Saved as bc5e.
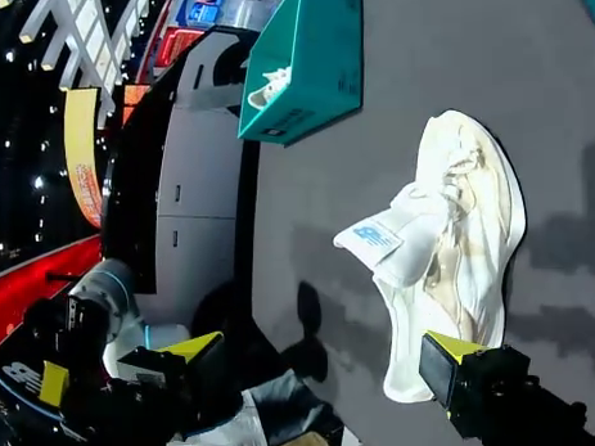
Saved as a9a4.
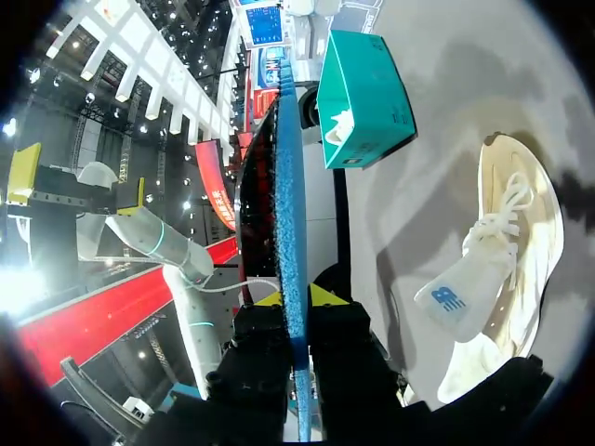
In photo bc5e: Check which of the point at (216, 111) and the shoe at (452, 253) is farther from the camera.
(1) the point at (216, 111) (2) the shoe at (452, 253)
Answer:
1
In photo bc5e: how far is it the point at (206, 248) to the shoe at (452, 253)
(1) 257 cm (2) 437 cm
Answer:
1
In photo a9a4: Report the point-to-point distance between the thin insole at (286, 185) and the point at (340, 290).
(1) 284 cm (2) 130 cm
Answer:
1
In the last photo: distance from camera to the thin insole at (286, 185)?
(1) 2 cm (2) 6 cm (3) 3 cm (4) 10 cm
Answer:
2
